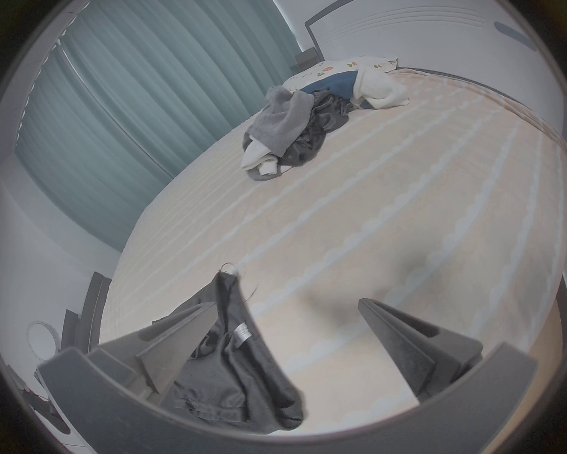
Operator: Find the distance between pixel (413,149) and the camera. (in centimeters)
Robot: 19.3
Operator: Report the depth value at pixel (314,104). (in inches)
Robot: 11.7
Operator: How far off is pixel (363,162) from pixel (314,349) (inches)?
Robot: 10.6
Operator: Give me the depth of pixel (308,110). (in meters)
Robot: 0.286
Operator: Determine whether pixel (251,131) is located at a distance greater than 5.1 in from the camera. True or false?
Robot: true
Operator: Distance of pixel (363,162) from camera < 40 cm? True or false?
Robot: true
